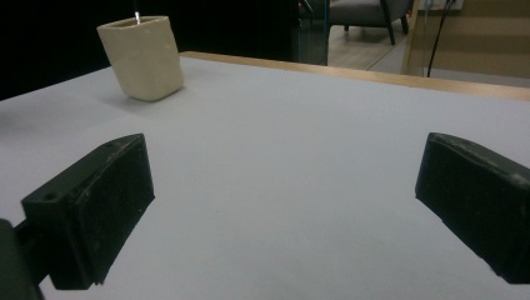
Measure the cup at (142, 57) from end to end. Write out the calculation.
Actual size ≈ 13.6 cm
Endpoints: (131, 19), (156, 100)
Size in the image = √((156 − 131)² + (100 − 19)²) = 85 px
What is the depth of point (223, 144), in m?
0.298
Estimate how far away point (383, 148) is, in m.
0.261
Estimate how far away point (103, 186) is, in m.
0.065
